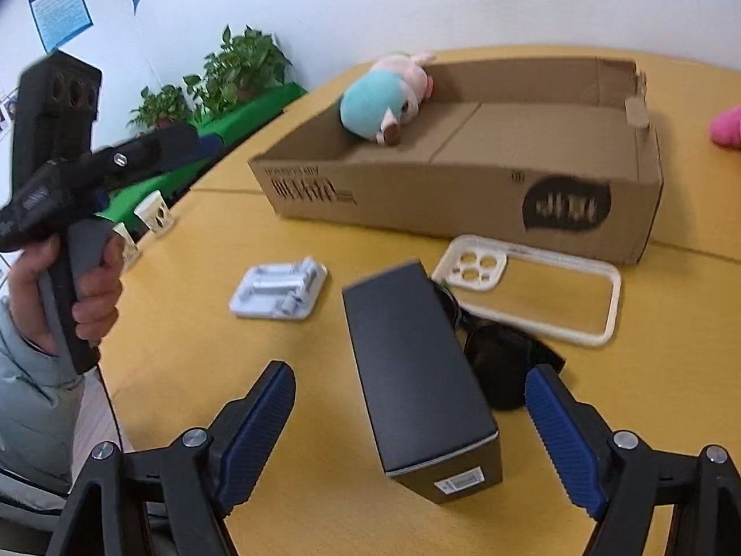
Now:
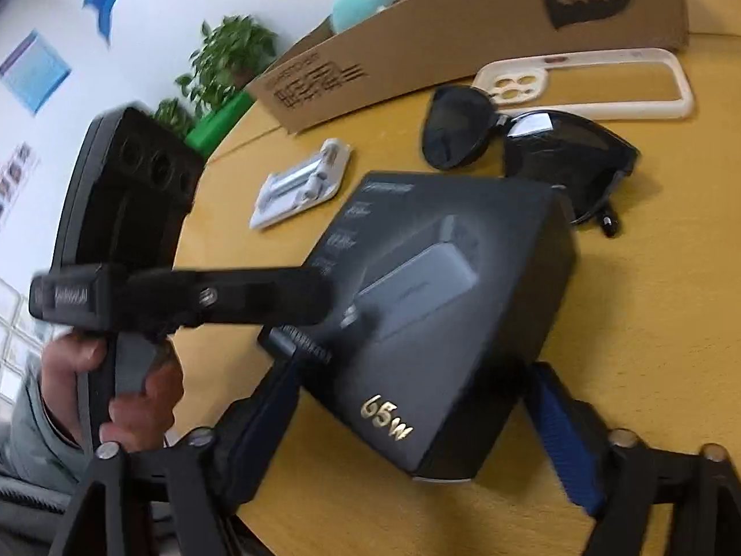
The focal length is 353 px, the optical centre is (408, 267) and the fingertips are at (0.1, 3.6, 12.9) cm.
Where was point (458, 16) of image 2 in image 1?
[446, 192]
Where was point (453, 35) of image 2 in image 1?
[439, 204]
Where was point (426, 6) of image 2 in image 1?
[421, 175]
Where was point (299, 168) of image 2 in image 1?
[280, 276]
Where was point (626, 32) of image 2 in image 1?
[586, 245]
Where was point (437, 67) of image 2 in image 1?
[419, 221]
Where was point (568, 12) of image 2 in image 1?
[541, 220]
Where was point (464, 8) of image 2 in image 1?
[453, 188]
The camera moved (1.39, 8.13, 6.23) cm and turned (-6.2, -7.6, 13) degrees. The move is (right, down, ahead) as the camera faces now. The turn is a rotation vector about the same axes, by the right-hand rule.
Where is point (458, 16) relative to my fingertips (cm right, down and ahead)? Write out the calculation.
Same point in image 1: (446, 192)
Lens distortion: too large to triangulate
Estimated depth ≈ 20.8 cm
Right of the camera ≈ 3.6 cm
Down from the camera ≈ -18.3 cm
Offset = (right, down, depth) - fingertips = (3.6, -18.3, 20.8) - (0.1, 3.6, 12.9) = (3.5, -21.9, 7.9) cm
Would the fingertips close on that exact spot? no
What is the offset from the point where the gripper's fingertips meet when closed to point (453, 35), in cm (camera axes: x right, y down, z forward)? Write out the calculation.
Same point in image 1: (439, 204)
Lens distortion: too large to triangulate
Estimated depth ≈ 22.5 cm
Right of the camera ≈ 3.4 cm
Down from the camera ≈ -17.7 cm
Offset = (right, down, depth) - fingertips = (3.4, -17.7, 22.5) - (0.1, 3.6, 12.9) = (3.3, -21.3, 9.6) cm
Would the fingertips close on that exact spot? no
